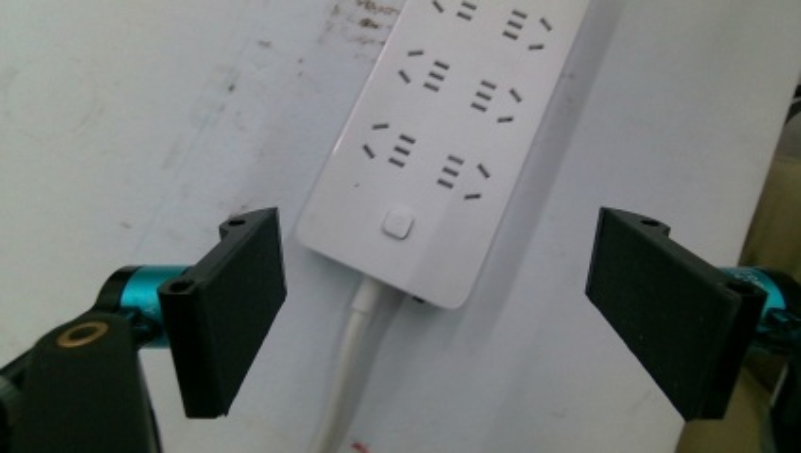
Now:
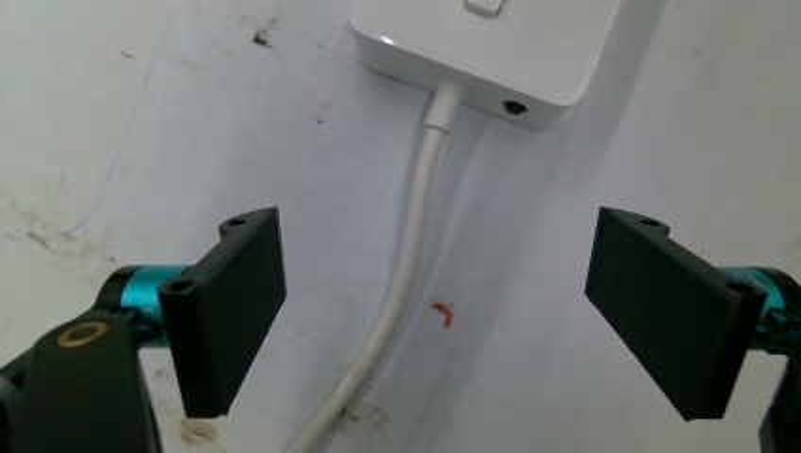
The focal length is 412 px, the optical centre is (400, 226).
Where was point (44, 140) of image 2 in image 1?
[48, 290]
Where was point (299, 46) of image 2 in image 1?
hidden
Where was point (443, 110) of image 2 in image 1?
[365, 299]
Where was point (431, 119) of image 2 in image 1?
[356, 304]
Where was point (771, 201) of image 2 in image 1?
[617, 371]
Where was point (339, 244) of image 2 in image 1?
[281, 390]
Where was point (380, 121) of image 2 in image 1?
[321, 293]
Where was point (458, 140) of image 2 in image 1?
[380, 312]
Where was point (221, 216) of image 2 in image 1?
hidden
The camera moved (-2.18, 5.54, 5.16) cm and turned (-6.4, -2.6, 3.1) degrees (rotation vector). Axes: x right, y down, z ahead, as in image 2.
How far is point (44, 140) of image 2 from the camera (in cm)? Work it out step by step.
Match in image 1: (48, 290)
Lens distortion: small
With the camera's turn undone = (48, 290) rotated by (6.4, 2.6, -3.1) degrees = (86, 260)
Parallax in y = 260 - 140 = 120 px
Pixels from centre = 260 - 226 = 34 px
Depth = (focal length * move down - pixels from centre * move ahead) / parallax = (412 * 5.54 - 34 * 5.16) / 120 = (2282.48 - 175.44) / 120 = 2107.04 / 120 = 17.6 cm
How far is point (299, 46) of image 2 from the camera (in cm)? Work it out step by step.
Match in image 1: hidden, so can't triangulate
Estimated depth ≈ 17.0 cm
